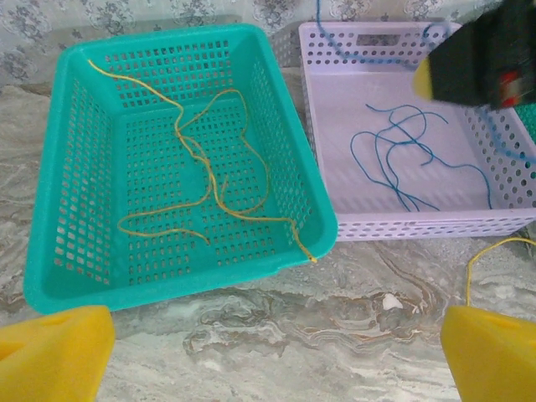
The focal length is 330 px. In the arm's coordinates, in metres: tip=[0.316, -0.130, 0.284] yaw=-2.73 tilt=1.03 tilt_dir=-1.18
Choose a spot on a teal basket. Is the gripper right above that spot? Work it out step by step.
Teal basket: pixel (114, 162)
Going straight down, the gripper lands at: (267, 390)
Offset right in the picture ≈ -0.209 m
Offset up in the picture ≈ 0.263 m
Picture right, in the arm's axes = (cos(yaw), sin(yaw)) = (cos(-2.73), sin(-2.73)) = (-0.916, -0.400)
Picture up, in the arm's axes = (-sin(yaw), cos(yaw)) = (0.400, -0.916)
Move = offset right · picture right + offset up · picture up = -0.209 · (-0.916, -0.400) + 0.263 · (0.400, -0.916) = (0.297, -0.157) m
Target = tip + move = (0.316, -0.130) + (0.297, -0.157) = (0.613, -0.287) m
Distance to move = √(0.297² + (-0.157)²) = 0.336 m
Lined up (within 0.02 m)? 0.336 ≥ 0.02, so no
